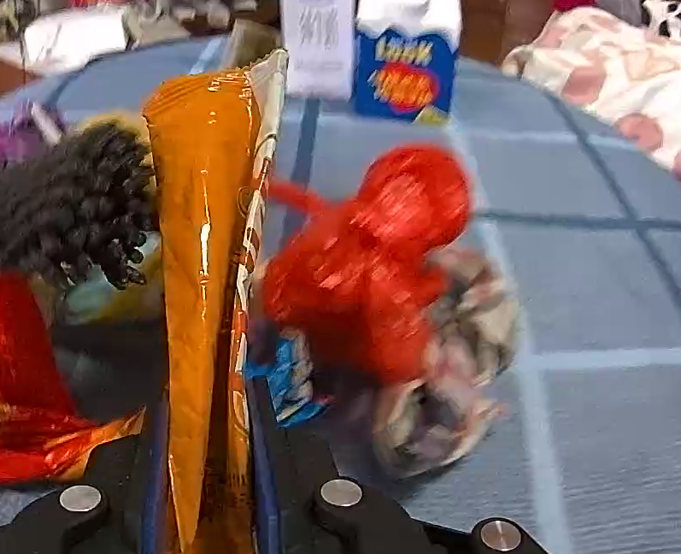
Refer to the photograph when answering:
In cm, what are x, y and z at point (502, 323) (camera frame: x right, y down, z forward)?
(6.7, 1.9, 20.8)

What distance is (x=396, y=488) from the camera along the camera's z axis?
0.166 metres

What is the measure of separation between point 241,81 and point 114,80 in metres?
0.328

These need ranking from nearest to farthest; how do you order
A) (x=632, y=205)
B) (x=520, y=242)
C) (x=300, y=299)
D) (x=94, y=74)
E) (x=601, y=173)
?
(x=300, y=299) → (x=520, y=242) → (x=632, y=205) → (x=601, y=173) → (x=94, y=74)

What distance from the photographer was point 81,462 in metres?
0.144

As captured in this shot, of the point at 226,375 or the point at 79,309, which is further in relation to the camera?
the point at 79,309

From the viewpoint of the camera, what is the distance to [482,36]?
2985 mm

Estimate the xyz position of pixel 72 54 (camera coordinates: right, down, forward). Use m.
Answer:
(-0.589, -0.520, 1.018)

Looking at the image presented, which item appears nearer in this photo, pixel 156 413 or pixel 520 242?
pixel 156 413

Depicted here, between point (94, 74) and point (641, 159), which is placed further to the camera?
point (94, 74)

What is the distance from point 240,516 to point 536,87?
45.9 centimetres

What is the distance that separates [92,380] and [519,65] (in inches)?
27.87

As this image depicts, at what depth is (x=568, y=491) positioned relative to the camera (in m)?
0.166

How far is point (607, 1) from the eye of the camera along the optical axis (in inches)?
49.81

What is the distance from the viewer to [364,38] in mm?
348

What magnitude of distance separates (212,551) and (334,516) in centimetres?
4.3

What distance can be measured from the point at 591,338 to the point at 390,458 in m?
0.124

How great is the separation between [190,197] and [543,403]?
0.513 feet

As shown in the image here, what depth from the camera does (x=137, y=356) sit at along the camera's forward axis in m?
0.194

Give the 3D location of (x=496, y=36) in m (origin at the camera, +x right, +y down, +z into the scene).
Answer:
(1.077, -1.491, 3.052)

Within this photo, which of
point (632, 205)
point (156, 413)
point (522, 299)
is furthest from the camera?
point (632, 205)

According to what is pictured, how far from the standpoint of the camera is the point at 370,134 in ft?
1.173

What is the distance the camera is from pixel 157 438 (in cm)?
9.2
